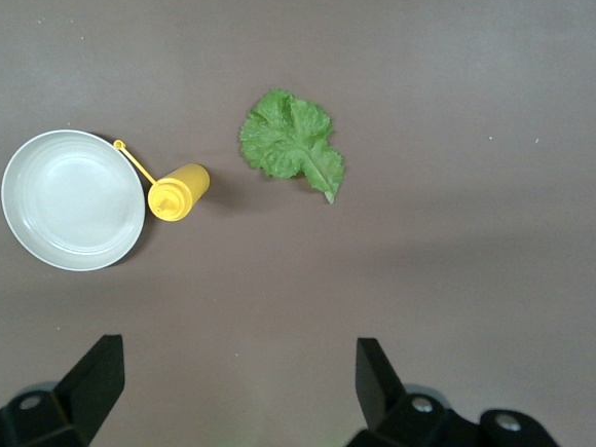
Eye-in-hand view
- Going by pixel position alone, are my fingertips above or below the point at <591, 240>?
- The fingertips appear below the point at <591, 240> in the picture.
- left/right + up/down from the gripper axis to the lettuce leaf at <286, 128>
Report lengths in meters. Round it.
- Aligning the claw with the lettuce leaf at <286, 128> in gripper coordinates takes 0.04 m to the right and 0.11 m up.
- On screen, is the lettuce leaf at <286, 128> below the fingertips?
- No.
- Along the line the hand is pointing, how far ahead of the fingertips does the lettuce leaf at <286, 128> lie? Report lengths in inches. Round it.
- Close to 15 in.
